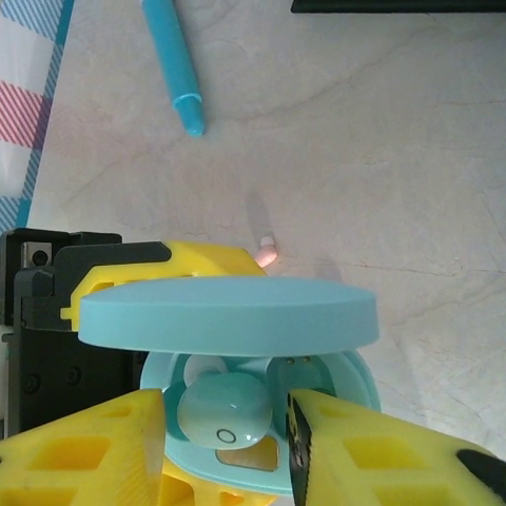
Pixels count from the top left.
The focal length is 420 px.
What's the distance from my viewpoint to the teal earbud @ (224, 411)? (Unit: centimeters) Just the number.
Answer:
8.8
